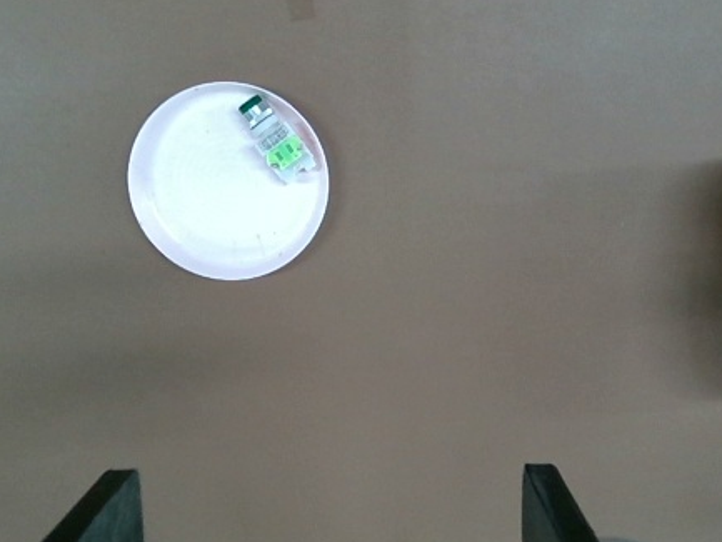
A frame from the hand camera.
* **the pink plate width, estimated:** 18.7 cm.
